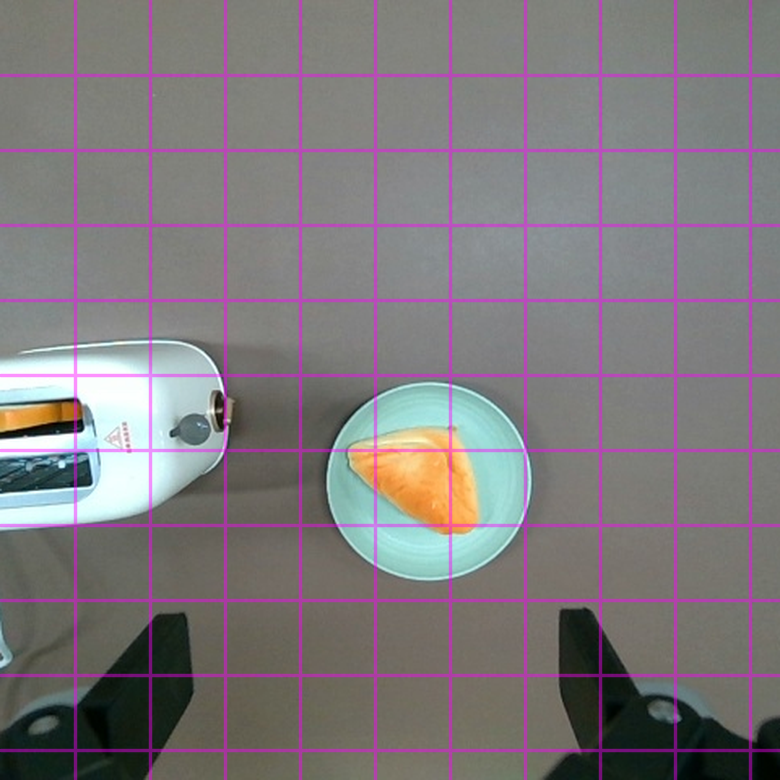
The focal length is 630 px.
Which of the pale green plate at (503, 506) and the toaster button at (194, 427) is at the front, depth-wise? toaster button
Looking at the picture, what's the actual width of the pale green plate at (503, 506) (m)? 0.202
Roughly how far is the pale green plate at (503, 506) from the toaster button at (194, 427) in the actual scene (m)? 0.310
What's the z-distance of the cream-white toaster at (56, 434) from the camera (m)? 0.474
